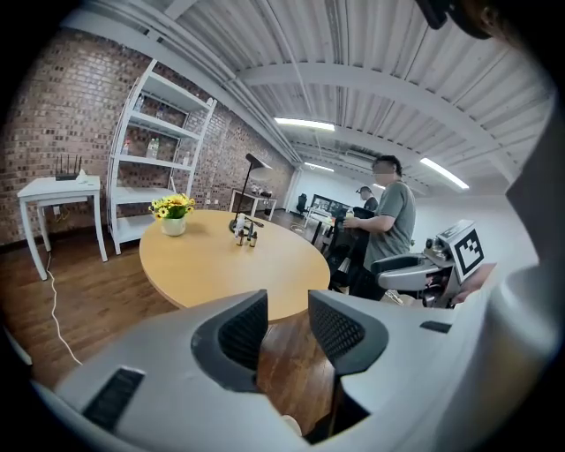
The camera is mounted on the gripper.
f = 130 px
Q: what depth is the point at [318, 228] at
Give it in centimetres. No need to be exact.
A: Somewhere near 287 centimetres.
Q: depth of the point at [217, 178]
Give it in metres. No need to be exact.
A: About 2.69 metres from the camera.
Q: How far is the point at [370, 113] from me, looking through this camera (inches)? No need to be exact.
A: Estimated at 72 inches.
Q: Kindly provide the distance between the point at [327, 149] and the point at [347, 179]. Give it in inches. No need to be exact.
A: It's about 56 inches.
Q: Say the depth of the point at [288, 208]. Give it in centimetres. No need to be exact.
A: The camera is 583 centimetres from the point at [288, 208].
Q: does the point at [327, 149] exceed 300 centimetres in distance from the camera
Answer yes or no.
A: Yes.
